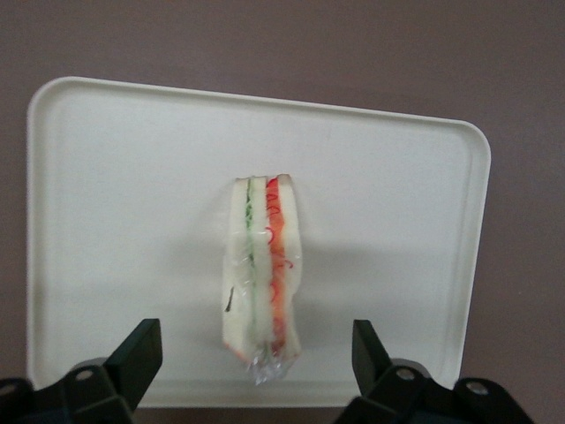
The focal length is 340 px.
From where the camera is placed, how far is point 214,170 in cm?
28.5

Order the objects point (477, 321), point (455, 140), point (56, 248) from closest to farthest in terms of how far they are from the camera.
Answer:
point (56, 248) < point (455, 140) < point (477, 321)

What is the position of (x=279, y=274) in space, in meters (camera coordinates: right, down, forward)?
(-0.004, 0.039, 0.234)

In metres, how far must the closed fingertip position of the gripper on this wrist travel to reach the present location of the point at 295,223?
0.098

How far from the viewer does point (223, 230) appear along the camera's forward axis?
291mm

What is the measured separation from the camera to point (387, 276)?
0.319 metres

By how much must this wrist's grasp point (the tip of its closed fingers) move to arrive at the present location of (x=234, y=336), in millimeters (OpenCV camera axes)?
(-23, 31, 75)

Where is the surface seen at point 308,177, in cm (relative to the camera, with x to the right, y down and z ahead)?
(2.0, -3.4, 29.8)

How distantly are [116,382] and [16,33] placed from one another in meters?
0.281

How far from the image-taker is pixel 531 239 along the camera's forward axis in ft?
1.096

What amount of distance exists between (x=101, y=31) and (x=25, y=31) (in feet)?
0.175

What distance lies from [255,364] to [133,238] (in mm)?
142

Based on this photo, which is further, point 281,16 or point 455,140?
point 455,140

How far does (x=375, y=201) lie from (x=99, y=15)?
270mm

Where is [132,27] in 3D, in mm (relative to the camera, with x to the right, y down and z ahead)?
(-119, -148, 266)

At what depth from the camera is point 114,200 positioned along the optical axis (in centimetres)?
27.7

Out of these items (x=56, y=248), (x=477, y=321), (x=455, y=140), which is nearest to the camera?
(x=56, y=248)

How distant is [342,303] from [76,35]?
12.24 inches

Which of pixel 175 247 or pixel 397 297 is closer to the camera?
pixel 175 247

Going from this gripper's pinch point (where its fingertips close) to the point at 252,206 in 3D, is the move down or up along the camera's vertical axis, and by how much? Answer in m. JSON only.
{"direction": "up", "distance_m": 0.060}

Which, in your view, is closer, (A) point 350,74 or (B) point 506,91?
(A) point 350,74

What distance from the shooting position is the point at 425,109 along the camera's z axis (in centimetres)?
30.5

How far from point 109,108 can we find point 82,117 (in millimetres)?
22

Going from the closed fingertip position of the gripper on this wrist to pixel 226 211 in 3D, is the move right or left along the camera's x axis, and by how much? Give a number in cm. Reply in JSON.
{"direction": "left", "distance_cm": 3.7}

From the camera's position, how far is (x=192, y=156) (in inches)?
11.08

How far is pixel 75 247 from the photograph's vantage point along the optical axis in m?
0.277

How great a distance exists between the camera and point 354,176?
30.3 cm
